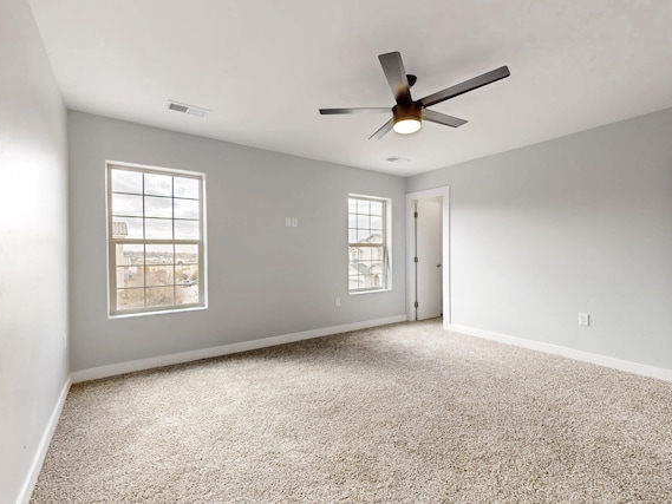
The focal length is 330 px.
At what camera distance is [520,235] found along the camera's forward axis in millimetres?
4293

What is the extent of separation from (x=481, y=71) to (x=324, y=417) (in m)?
2.77

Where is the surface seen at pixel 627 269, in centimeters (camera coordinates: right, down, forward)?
(292, 18, 347)

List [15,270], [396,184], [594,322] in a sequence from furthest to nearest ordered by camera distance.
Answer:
[396,184]
[594,322]
[15,270]

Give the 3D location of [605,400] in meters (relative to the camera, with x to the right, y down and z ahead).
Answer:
(2.16, 1.20, 2.77)

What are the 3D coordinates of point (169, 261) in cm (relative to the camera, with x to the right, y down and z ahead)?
(-185, 10, 360)

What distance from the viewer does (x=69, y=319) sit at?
2.90 meters

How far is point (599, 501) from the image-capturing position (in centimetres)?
165

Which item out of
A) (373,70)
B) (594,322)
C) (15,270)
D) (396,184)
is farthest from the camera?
(396,184)

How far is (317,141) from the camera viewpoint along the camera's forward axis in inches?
153

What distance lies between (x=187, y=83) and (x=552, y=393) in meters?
3.92

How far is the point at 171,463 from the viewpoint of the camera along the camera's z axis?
1865mm

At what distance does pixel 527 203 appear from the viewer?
4.22 metres

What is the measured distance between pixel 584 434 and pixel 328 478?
1.72 metres

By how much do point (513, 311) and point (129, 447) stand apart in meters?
4.29

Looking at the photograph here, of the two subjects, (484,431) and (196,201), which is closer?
(484,431)

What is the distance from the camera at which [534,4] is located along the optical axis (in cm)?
182

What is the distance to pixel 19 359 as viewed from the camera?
1487 millimetres

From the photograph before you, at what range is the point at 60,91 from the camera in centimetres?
260

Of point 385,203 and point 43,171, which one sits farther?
point 385,203

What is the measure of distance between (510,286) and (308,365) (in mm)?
2793

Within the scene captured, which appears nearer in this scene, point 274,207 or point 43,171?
point 43,171

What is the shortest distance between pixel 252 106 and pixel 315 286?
2.53 m
